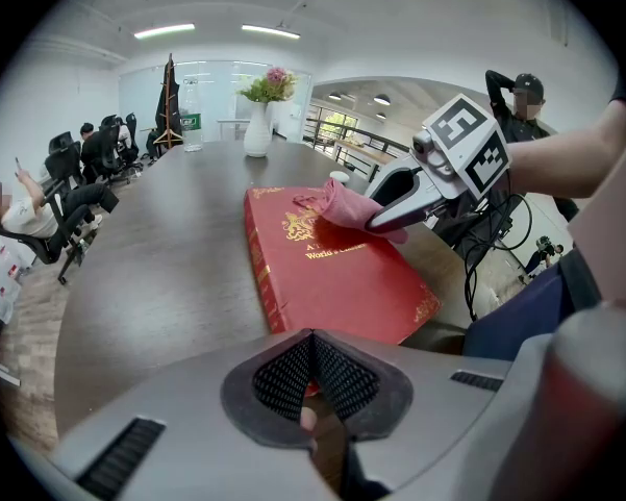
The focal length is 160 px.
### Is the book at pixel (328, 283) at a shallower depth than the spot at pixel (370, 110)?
yes

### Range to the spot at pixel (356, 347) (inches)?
around 3.0 in

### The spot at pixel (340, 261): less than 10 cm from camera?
no

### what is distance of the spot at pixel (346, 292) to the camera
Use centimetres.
around 14.2 cm

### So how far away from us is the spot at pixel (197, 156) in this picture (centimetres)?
around 47.5 cm

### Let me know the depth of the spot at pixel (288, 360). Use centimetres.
around 7.8 cm

